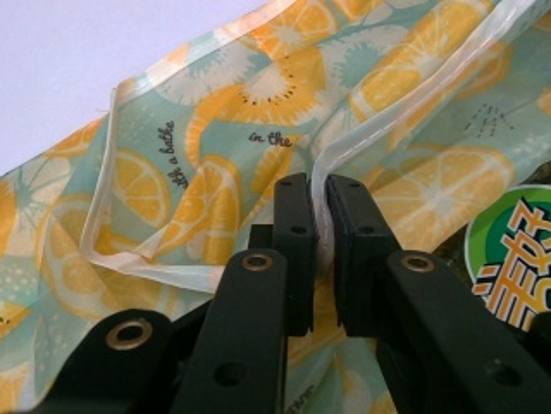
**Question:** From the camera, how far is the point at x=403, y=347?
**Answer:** approximately 6.5 centimeters

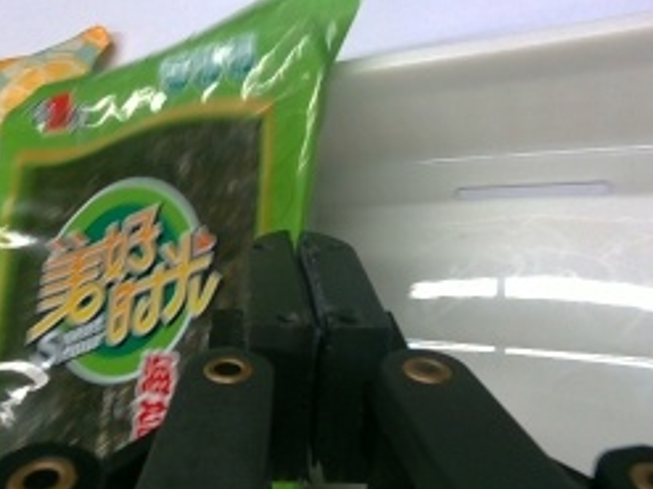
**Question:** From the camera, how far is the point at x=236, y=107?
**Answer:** approximately 12.5 centimeters

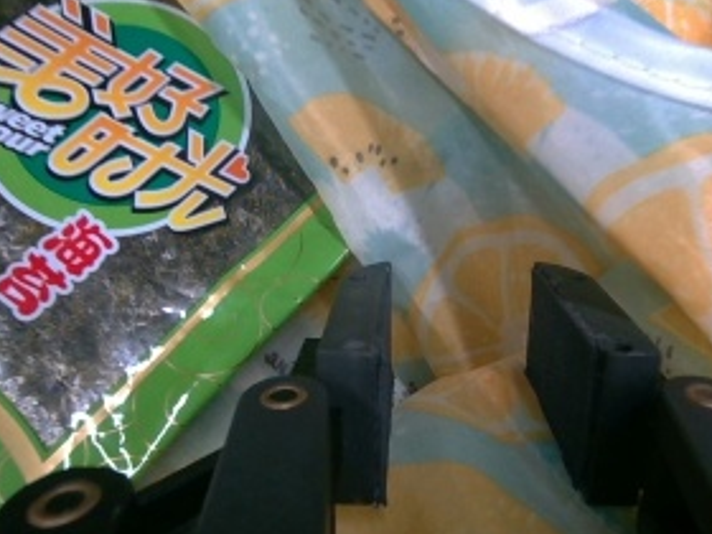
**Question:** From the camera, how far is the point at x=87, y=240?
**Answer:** approximately 10.7 centimeters

